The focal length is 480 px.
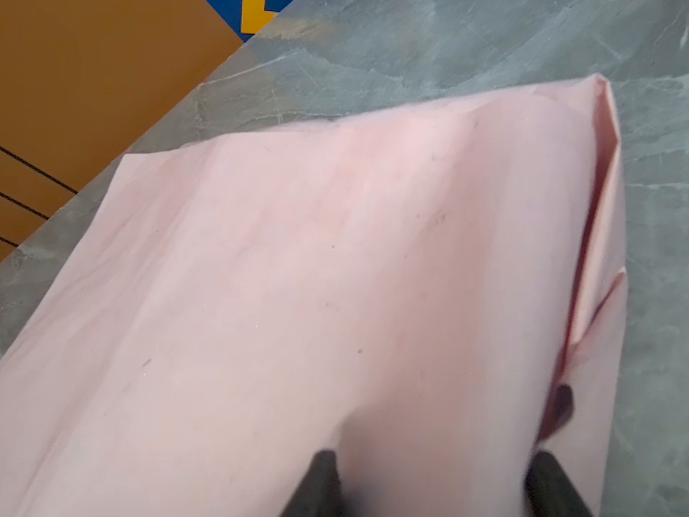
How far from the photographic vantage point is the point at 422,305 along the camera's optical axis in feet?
0.333

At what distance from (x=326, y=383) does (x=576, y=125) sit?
0.253 ft

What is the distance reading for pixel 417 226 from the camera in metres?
0.111

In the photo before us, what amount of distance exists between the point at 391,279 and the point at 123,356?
0.091m

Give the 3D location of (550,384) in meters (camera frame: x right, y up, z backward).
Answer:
(0.039, -0.022, -0.086)

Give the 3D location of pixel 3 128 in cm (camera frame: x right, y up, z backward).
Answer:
(-26.9, 10.2, -44.0)

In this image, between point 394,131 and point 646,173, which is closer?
point 394,131

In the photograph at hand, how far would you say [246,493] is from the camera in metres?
0.114

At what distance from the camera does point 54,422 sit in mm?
165

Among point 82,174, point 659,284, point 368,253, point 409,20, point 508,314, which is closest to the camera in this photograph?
point 508,314

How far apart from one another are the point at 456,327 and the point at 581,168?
0.136 feet

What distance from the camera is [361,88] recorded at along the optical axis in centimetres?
29.6

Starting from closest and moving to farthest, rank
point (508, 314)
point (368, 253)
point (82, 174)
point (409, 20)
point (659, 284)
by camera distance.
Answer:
point (508, 314)
point (368, 253)
point (659, 284)
point (409, 20)
point (82, 174)

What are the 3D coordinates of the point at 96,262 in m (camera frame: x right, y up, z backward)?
(-0.091, 0.000, -0.205)

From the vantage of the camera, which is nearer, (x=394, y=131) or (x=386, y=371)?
(x=386, y=371)

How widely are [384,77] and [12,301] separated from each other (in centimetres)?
34.0

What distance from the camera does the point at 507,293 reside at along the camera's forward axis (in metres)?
0.087

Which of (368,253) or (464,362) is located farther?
(368,253)

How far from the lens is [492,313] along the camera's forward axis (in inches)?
3.43

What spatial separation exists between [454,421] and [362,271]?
0.043 m

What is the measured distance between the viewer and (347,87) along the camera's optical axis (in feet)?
1.001

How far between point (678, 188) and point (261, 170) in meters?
0.146

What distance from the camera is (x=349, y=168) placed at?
0.441 feet
